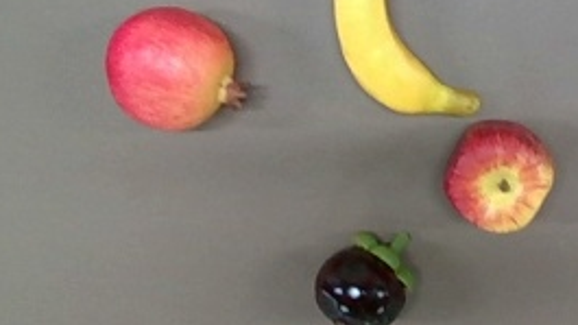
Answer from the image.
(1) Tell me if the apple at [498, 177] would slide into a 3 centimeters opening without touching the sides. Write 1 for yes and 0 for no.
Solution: 0
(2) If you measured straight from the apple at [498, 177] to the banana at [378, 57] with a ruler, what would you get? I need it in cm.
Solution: 10.5 centimeters
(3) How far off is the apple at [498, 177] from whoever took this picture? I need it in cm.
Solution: 51.8 centimeters
